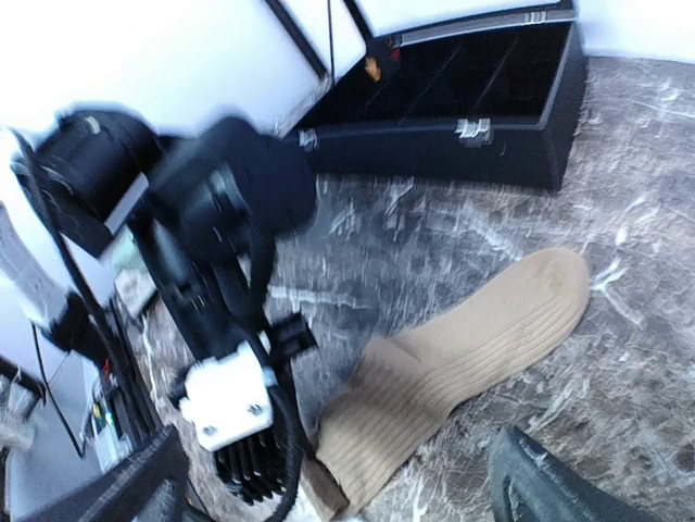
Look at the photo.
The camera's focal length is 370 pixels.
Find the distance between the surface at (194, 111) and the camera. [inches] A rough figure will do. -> That's 29 inches.
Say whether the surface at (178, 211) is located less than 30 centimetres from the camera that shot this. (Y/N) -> Y
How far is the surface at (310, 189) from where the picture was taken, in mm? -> About 190 millimetres from the camera.
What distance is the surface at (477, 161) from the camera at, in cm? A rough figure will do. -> Somewhere near 31 centimetres.
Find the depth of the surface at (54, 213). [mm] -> I'd say 163 millimetres.
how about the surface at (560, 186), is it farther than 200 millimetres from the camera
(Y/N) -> Y
